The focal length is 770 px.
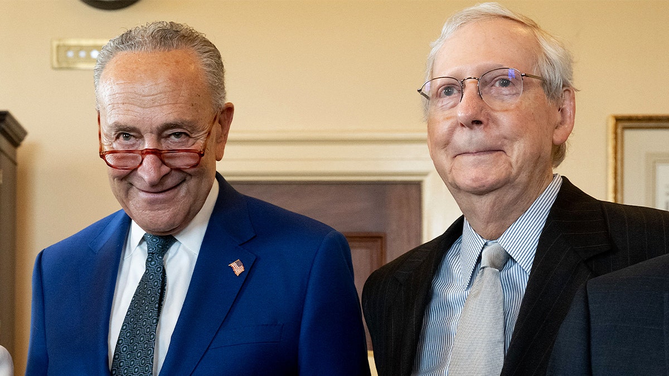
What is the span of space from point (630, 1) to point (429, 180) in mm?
1197

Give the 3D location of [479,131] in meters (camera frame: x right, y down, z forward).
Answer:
(0.29, -0.11, 1.52)

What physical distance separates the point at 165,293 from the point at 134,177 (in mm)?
246

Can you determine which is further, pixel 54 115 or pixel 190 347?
pixel 54 115

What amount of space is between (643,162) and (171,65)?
252 cm

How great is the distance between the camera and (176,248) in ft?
5.37

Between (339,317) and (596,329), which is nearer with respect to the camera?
(596,329)

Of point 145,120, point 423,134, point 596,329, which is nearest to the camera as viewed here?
point 596,329

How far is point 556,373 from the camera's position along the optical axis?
1083mm

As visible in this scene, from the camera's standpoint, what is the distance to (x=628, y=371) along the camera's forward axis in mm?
1010

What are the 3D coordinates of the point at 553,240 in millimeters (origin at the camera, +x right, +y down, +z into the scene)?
(429, 104, 1506)

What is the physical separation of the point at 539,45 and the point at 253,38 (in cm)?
204

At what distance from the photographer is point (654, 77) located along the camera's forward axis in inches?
133

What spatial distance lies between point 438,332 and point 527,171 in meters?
0.39

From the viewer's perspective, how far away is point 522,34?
1.58 meters

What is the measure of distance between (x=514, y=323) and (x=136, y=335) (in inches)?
29.2

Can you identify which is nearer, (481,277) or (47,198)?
(481,277)

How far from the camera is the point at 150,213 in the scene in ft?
5.10

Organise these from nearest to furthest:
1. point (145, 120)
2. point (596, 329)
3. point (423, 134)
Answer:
1. point (596, 329)
2. point (145, 120)
3. point (423, 134)

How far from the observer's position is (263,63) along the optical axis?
11.3 ft

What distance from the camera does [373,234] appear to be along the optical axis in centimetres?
351

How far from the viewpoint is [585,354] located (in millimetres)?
1055

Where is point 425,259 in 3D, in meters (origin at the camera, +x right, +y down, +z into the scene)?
(0.21, 0.17, 1.81)
